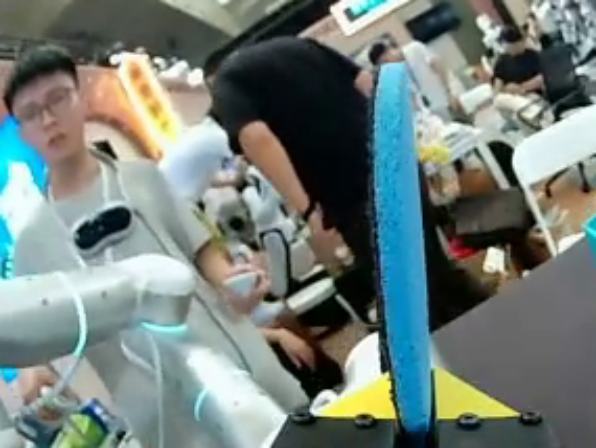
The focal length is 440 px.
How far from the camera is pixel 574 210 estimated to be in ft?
7.50

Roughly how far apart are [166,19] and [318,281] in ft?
16.15

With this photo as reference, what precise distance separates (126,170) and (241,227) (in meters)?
2.53

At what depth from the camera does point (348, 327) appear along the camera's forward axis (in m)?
3.12

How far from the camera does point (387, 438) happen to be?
3.08 inches

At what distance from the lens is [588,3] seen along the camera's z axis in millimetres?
3197

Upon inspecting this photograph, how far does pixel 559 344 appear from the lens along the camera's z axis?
1.716ft

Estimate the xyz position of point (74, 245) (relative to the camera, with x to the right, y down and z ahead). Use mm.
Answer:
(-509, 51, 898)

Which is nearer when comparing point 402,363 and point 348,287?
point 402,363

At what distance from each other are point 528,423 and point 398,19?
6.75m

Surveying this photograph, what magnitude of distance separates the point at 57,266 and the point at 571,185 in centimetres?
293.2

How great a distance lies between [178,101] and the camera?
6.27 m

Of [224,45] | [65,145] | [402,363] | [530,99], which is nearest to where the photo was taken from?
[402,363]

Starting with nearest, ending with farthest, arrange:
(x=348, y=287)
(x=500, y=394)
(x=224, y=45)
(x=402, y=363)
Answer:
(x=402, y=363) → (x=500, y=394) → (x=348, y=287) → (x=224, y=45)

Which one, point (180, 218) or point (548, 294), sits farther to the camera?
point (180, 218)

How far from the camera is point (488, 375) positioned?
581 mm

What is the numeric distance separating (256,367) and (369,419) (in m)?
0.95

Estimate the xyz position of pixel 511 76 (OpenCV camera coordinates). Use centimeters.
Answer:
(180.1, -130.2, 334.5)

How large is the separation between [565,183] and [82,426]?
325.1 cm

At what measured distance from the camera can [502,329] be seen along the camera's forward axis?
654mm

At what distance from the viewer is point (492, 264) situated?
75.09 inches

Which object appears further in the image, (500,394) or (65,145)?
(65,145)

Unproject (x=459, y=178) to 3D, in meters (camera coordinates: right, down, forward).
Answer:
(1.269, -0.359, 3.316)
